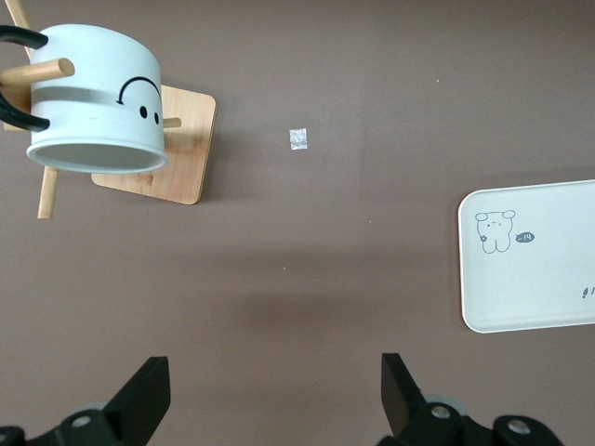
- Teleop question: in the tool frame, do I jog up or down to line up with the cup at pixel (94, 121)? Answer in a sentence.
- You'd move up.
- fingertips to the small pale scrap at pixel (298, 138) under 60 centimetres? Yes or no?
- Yes.
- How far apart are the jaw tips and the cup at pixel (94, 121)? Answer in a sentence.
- That's about 19.9 centimetres.
